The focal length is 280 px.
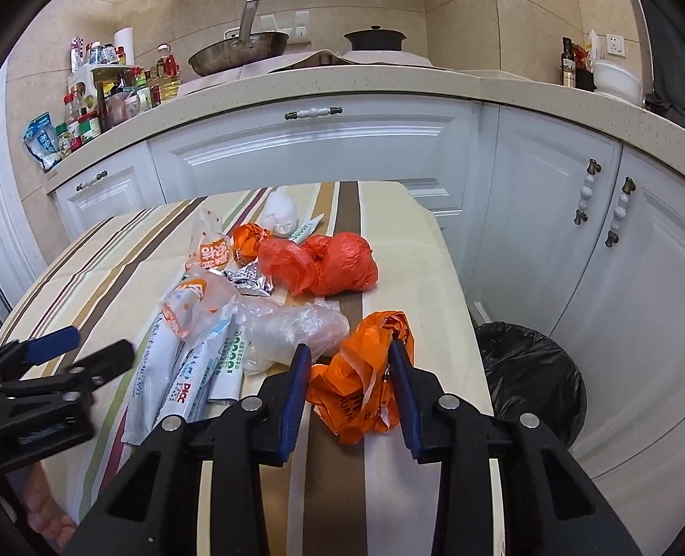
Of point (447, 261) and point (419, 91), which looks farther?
point (419, 91)

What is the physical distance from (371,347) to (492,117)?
2.252ft

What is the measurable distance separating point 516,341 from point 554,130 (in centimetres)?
41.8

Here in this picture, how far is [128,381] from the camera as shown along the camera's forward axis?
158mm

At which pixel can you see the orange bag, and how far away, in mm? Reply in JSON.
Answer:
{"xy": [361, 376], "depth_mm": 103}

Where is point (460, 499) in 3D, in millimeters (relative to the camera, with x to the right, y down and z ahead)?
(25, 46, 40)

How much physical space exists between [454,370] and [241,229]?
0.221 metres

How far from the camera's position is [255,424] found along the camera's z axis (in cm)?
6.9

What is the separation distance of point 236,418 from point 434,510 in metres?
0.106

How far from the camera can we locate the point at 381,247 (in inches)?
10.80

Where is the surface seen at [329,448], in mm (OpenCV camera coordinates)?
(-7, 90, 125)

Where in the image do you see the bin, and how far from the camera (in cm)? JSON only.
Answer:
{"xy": [531, 376], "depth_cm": 41.9}

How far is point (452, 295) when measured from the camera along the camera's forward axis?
0.216m

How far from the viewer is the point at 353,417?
10.2 cm

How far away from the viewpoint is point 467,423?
6.3 centimetres

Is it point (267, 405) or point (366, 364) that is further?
point (366, 364)

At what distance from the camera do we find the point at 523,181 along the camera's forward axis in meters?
0.480

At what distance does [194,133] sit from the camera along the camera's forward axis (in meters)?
0.485

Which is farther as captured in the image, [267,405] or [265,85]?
[265,85]
